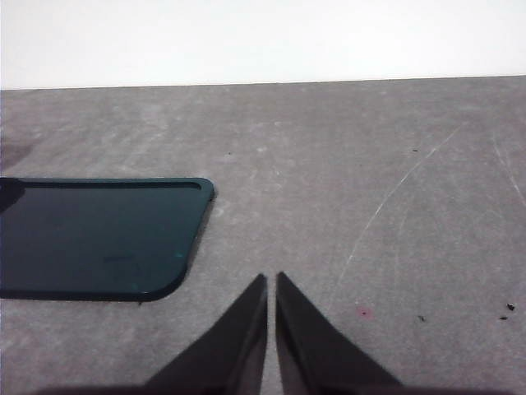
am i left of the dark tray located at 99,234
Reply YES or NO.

NO

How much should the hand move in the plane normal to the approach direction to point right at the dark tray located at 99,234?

15.2 centimetres to the left; 7.9 centimetres down.

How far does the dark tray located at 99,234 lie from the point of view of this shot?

About 33.1 centimetres.

